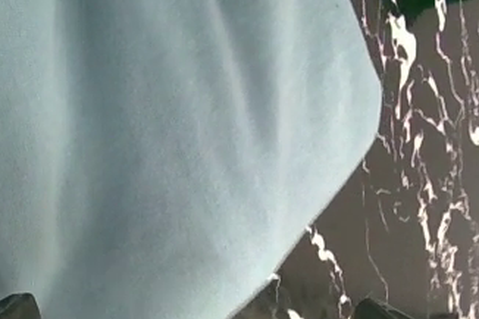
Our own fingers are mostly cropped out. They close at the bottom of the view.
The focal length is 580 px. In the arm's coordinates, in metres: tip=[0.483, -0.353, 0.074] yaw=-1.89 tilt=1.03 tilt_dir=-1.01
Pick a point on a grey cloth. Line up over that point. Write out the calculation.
Grey cloth: pixel (84, 93)
Spot straight below the gripper: (119, 291)
Offset right in the image ≈ -0.008 m
Offset up in the image ≈ 0.056 m
Image right, in the arm's axes = (cos(yaw), sin(yaw)) = (cos(-1.89), sin(-1.89)) = (-0.314, -0.949)
Image up, in the arm's axes = (-sin(yaw), cos(yaw)) = (0.949, -0.314)
Move = offset right × image right + offset up × image up = -0.008 × (-0.314, -0.949) + 0.056 × (0.949, -0.314) = (0.056, -0.010) m
Target = tip + move = (0.483, -0.353) + (0.056, -0.010) = (0.539, -0.363) m
Distance to move = √(0.056² + (-0.010)²) = 0.057 m
Lined up already (within 0.02 m)? 0.057 ≥ 0.02, so no
